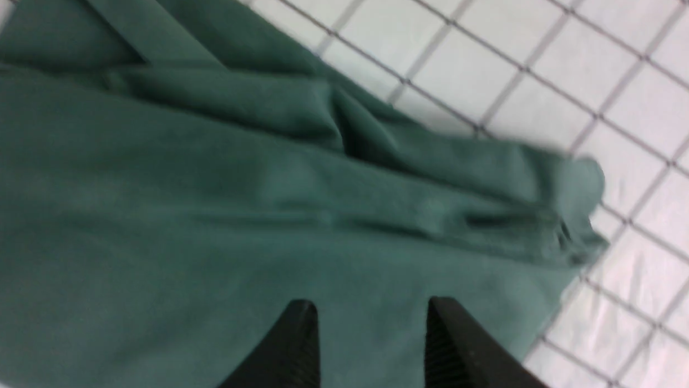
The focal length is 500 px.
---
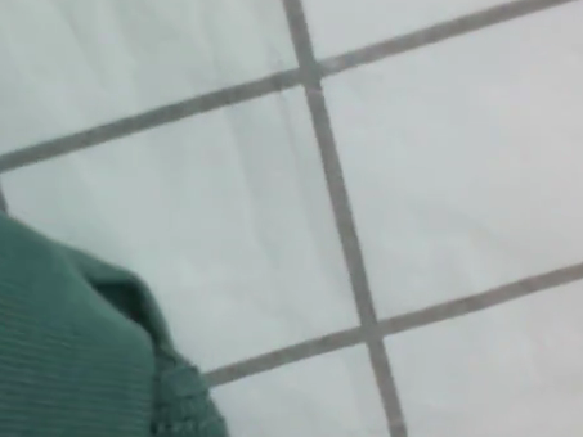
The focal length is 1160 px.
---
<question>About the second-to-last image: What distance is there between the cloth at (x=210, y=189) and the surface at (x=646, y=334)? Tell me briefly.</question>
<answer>Going straight from the cloth at (x=210, y=189) to the surface at (x=646, y=334) covers 23.5 centimetres.</answer>
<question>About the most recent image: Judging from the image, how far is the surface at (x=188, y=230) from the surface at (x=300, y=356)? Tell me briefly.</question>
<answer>The distance separating the surface at (x=188, y=230) and the surface at (x=300, y=356) is roughly 2.6 centimetres.</answer>
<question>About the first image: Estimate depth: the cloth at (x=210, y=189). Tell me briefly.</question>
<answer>The depth of the cloth at (x=210, y=189) is 22.6 centimetres.</answer>
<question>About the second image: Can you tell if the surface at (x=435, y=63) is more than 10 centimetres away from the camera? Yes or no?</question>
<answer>yes</answer>
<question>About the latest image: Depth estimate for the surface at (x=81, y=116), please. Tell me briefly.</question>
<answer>From the lens, the surface at (x=81, y=116) is about 16.3 centimetres away.</answer>
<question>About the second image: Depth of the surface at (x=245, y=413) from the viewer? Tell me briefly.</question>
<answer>Relative to the camera, the surface at (x=245, y=413) sits at a depth of 17.6 centimetres.</answer>
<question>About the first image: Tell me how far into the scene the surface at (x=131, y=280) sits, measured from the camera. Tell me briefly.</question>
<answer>The surface at (x=131, y=280) is at a depth of 23.0 centimetres.</answer>
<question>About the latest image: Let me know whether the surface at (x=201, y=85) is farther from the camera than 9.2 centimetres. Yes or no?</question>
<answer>yes</answer>
